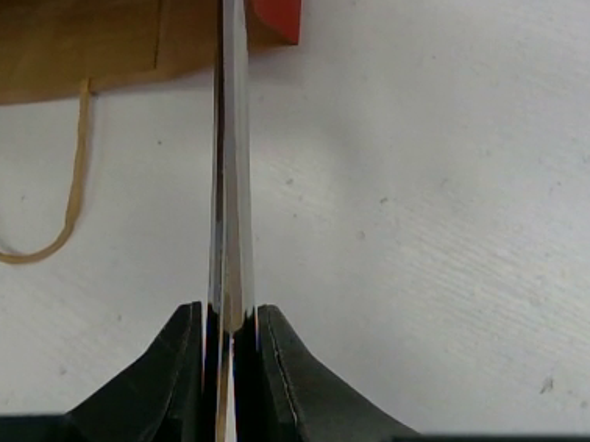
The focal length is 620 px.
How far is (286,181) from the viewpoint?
11.44 inches

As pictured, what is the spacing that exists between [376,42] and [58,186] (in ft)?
0.577

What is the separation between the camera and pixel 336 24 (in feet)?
0.979

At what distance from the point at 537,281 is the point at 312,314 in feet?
0.312

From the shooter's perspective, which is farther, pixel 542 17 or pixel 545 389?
pixel 542 17

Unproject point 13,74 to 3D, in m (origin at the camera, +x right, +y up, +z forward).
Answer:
(-0.155, 0.081, 0.324)

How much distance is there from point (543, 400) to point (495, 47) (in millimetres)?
153

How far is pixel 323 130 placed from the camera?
0.291m

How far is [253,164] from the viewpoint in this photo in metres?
0.295

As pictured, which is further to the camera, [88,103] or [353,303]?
[88,103]

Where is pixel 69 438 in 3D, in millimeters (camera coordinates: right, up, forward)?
(-15, -14, 38)

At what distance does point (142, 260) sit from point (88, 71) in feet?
0.348

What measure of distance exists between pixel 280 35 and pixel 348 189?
8.0 cm

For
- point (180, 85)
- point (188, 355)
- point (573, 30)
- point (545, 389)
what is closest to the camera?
point (188, 355)

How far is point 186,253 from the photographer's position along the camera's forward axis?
29.4cm

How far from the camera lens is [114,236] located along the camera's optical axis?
0.302m

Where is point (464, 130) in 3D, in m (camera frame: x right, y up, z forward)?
(0.074, 0.040, 0.280)

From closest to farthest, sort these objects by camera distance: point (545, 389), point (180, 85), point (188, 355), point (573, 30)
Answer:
point (188, 355) → point (545, 389) → point (573, 30) → point (180, 85)

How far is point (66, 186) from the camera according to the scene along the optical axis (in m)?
0.311

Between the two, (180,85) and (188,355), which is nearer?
(188,355)

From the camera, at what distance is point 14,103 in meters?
0.324

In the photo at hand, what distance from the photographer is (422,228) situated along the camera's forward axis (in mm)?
277

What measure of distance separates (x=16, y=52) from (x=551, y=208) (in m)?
0.282
